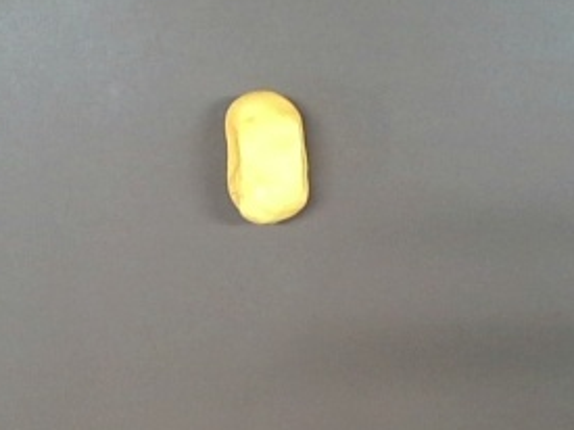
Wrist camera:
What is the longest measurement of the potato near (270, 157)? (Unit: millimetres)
92 mm

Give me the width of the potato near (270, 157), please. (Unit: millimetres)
56 mm

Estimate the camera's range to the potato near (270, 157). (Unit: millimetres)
551 mm

